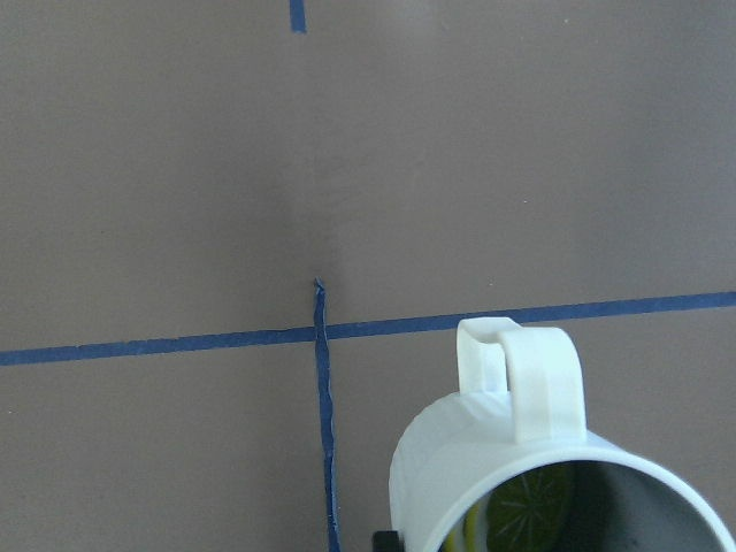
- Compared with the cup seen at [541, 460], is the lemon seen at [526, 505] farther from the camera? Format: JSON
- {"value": true}
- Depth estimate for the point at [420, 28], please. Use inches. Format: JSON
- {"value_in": 14.5}
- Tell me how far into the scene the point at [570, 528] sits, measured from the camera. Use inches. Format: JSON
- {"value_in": 8.0}
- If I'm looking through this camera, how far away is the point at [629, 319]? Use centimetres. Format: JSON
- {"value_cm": 37.0}
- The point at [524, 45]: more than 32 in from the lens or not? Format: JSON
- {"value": false}
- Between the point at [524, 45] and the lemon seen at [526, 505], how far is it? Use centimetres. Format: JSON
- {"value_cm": 30.3}
